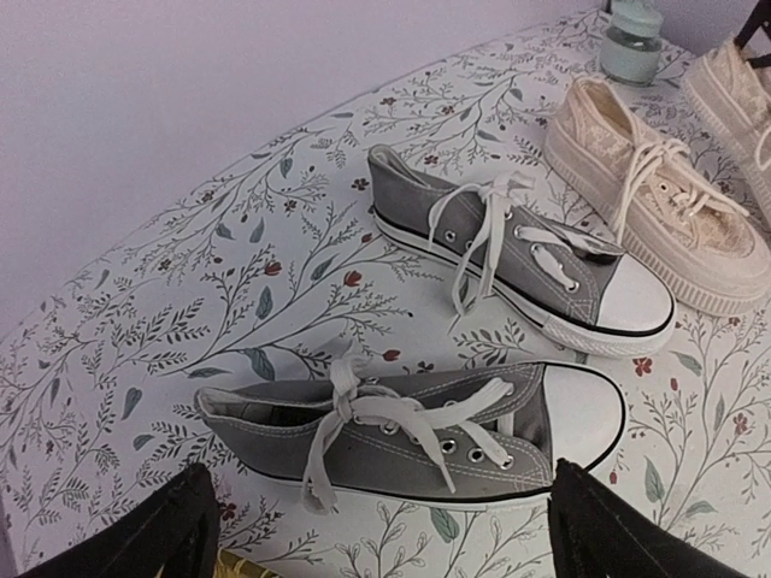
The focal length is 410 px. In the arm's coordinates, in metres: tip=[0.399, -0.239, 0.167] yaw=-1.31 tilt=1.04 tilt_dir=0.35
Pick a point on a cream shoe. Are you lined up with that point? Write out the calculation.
Cream shoe: pixel (633, 174)
Spot straight below the gripper: (421, 510)
Gap right in the picture ≈ 0.180 m
Gap up in the picture ≈ 0.209 m
Picture right, in the arm's axes = (cos(yaw), sin(yaw)) = (cos(-1.31), sin(-1.31)) = (0.258, -0.966)
Picture up, in the arm's axes = (-sin(yaw), cos(yaw)) = (0.966, 0.258)
Move = gap right × picture right + gap up × picture up = 0.180 × (0.258, -0.966) + 0.209 × (0.966, 0.258) = (0.248, -0.120) m
Target = tip + move = (0.399, -0.239) + (0.248, -0.120) = (0.647, -0.359) m
Distance to move = √(0.248² + (-0.120)²) = 0.276 m
Lined up (within 0.02 m)? 0.276 ≥ 0.02, so no
